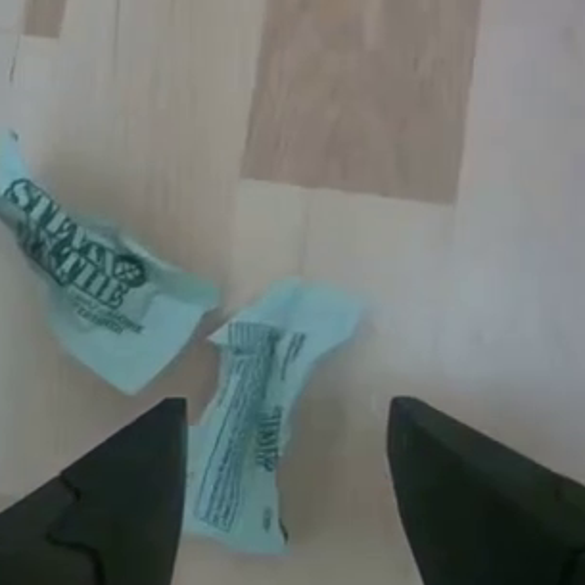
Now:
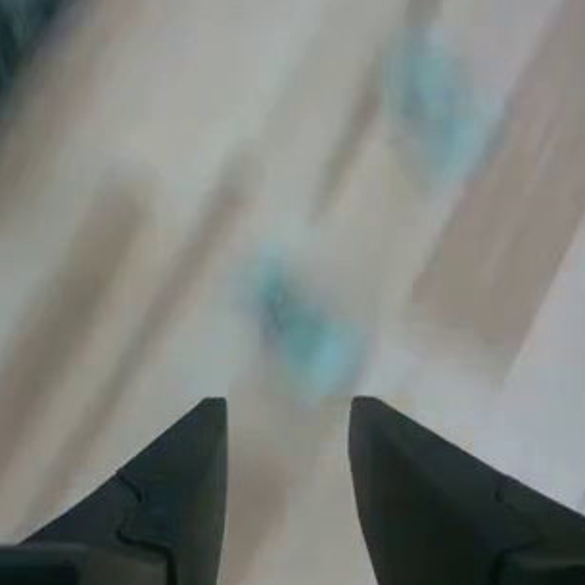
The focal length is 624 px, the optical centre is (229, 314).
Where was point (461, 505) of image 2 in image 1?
on the gripper
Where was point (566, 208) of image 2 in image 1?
out of view
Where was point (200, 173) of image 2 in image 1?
out of view
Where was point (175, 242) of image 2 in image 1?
out of view
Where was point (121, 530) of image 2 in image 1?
on the gripper
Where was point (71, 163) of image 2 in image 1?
out of view
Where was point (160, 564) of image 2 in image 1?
on the gripper
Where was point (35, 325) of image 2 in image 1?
out of view
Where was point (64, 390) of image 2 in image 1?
out of view
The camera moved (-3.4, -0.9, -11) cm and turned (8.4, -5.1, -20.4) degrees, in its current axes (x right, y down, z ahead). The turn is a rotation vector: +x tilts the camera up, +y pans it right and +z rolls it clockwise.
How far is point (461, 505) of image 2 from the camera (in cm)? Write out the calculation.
In image 1: it moves with the camera, so can't triangulate
Estimated depth: about 6.7 cm
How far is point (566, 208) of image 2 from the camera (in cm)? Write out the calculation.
In image 1: out of view, so can't triangulate
Estimated depth: about 25.2 cm
